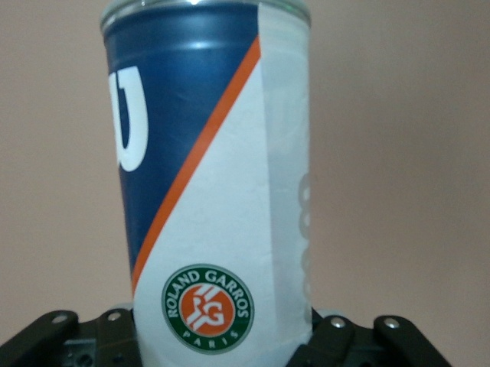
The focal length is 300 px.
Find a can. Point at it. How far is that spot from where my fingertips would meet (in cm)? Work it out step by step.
Where the fingertips would meet: pixel (228, 298), depth ≈ 16.4 cm
Can: pixel (208, 74), depth ≈ 7.8 cm
Ahead = object depth - fingertip depth = 7.8 - 16.4 = -8.6 cm
Right of the fingertips ≈ 0.0 cm
Down from the fingertips ≈ -9.2 cm
Distance = √(ahead² + right² + down²) = √((-8.6)² + 0.0² + (-9.2)²) = 12.6 cm
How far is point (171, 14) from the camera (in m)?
0.077
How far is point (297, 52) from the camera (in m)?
0.086
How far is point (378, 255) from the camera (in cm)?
26.6
